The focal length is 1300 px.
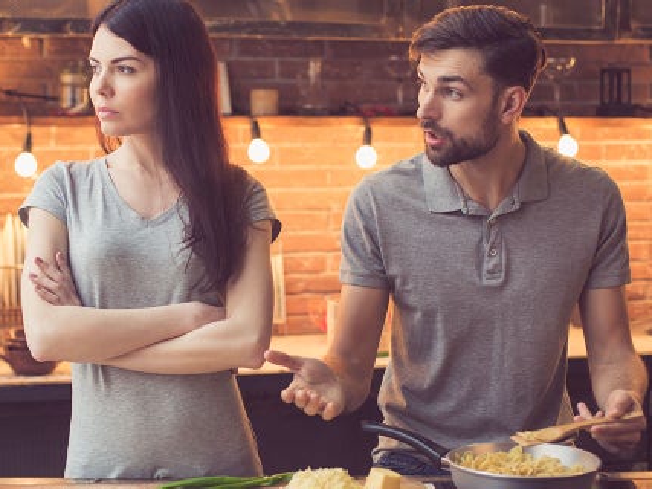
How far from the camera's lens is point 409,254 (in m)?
2.47

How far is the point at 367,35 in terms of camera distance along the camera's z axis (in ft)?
13.3

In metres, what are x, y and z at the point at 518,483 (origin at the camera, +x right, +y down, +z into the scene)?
(0.26, 0.33, 1.79)

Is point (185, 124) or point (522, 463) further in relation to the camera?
point (185, 124)

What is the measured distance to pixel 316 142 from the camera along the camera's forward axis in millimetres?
4388

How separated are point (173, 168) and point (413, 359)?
1.92ft

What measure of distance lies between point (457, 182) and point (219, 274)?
1.66 ft

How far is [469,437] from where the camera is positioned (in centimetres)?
244

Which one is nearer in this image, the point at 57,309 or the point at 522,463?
the point at 522,463

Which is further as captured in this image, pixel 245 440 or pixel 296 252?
pixel 296 252

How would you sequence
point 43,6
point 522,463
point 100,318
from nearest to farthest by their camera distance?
point 522,463, point 100,318, point 43,6

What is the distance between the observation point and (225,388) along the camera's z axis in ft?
7.75

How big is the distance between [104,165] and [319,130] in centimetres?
203

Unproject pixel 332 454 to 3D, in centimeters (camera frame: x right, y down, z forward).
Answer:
(2, 61, 378)

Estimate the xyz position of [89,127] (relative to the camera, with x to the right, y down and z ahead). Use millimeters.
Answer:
(-749, -370, 4094)

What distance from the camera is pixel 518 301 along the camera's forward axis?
8.01ft

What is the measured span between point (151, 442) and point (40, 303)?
324 mm

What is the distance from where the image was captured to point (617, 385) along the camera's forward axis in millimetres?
2489

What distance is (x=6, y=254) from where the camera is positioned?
389cm

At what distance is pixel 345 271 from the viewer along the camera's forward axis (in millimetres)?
2525

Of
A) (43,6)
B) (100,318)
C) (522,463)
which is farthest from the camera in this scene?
(43,6)

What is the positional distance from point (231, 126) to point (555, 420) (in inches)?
79.4

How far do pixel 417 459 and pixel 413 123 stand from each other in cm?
199
